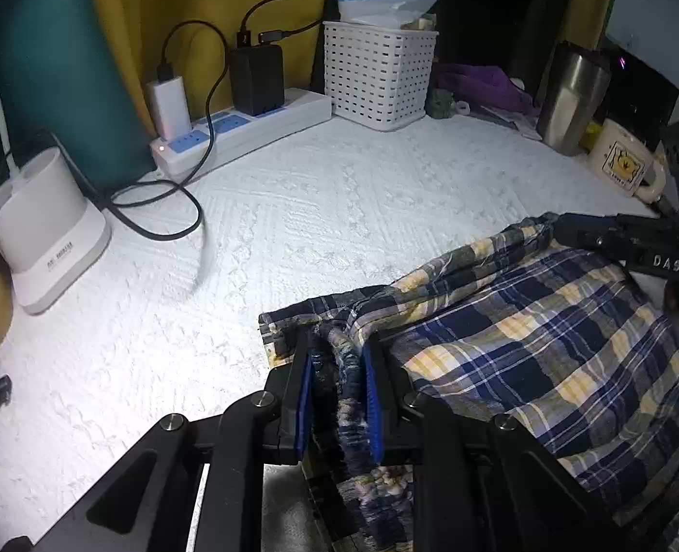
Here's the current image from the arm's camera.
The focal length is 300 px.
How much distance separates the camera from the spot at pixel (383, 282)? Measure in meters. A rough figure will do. 0.16
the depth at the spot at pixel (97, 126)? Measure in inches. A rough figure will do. 6
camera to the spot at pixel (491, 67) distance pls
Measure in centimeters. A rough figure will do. 29
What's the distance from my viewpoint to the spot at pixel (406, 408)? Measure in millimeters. 75
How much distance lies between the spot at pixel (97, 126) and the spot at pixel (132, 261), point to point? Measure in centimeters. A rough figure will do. 11
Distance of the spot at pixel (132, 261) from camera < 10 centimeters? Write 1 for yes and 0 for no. 0
